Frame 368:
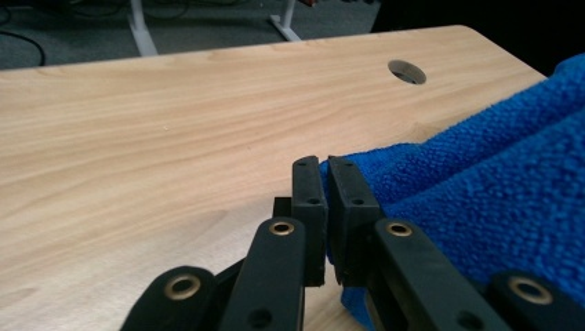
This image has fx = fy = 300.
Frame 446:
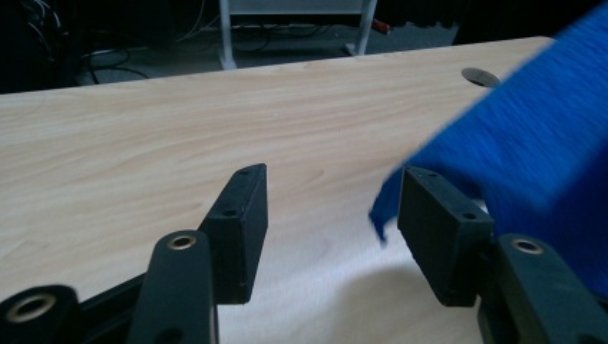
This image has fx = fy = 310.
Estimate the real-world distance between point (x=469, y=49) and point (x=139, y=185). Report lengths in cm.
~47.6cm
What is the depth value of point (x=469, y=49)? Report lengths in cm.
~46.1cm
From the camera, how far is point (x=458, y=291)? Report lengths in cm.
~7.4cm
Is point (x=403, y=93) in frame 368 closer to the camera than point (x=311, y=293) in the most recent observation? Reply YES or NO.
NO
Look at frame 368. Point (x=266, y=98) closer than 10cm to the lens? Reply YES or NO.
NO
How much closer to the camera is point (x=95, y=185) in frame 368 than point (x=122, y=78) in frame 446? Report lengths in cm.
121.3cm
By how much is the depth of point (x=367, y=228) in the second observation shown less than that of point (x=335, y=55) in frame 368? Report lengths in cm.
12.4cm
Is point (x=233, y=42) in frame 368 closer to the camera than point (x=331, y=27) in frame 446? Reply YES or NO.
YES
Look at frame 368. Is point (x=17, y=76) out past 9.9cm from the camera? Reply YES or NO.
YES
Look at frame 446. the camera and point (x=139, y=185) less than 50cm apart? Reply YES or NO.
YES
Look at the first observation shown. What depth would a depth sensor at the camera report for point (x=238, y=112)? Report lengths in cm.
~25.1cm
